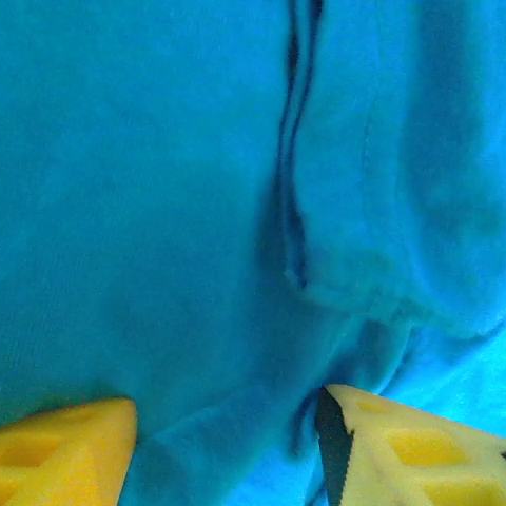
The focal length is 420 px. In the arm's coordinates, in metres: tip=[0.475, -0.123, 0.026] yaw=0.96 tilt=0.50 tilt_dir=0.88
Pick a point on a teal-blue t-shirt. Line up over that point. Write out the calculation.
Teal-blue t-shirt: pixel (94, 211)
Spot straight below the gripper: (220, 407)
Offset right in the image ≈ -0.020 m
Offset up in the image ≈ 0.049 m
Image right, in the arm's axes = (cos(yaw), sin(yaw)) = (cos(0.96), sin(0.96)) = (0.574, 0.819)
Image up, in the arm's axes = (-sin(yaw), cos(yaw)) = (-0.819, 0.574)
Move = offset right · image right + offset up · image up = -0.020 · (0.574, 0.819) + 0.049 · (-0.819, 0.574) = (-0.052, 0.012) m
New position = tip + move = (0.475, -0.123) + (-0.052, 0.012) = (0.423, -0.111) m
Distance to move = √((-0.052)² + 0.012²) = 0.053 m
Lined up already (within 0.02 m)? 0.053 ≥ 0.02, so no
